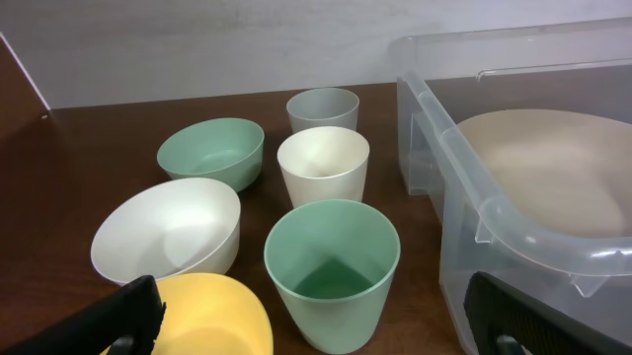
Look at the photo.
To tow the container at (556, 67) further from the centre of the photo, which side of it should the rope be tied to, left or right? Format: JSON
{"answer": "right"}
If you had to point to where the container at (556, 67) isn't, would you point left or right of centre? Format: JSON
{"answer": "left"}
